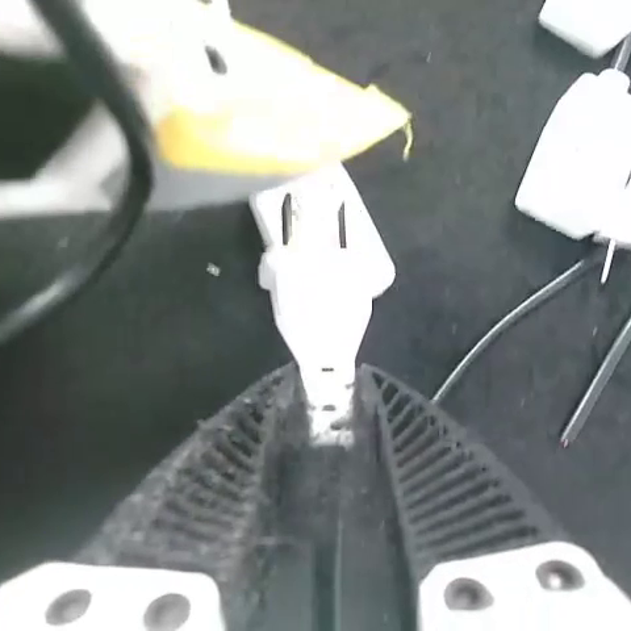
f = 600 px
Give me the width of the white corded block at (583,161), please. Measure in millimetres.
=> 32
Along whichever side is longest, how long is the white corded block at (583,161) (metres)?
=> 0.061
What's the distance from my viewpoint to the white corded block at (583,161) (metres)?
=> 0.199
